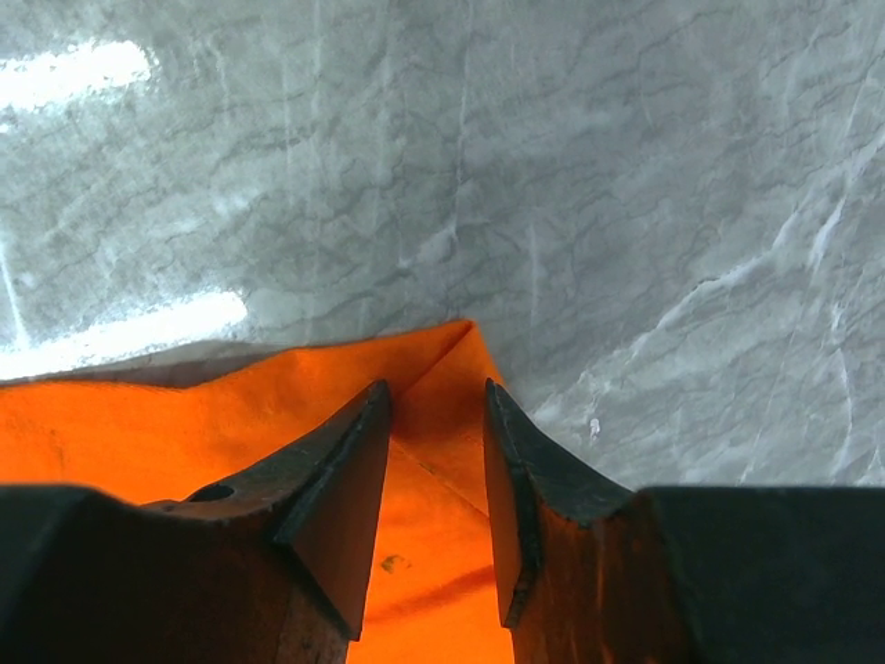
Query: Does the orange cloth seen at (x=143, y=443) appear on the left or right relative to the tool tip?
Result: left
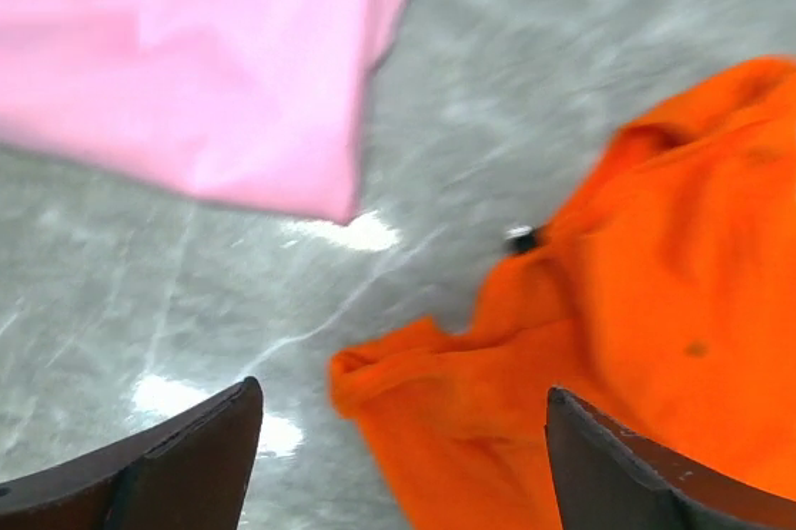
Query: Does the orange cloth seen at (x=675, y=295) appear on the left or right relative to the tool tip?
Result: right
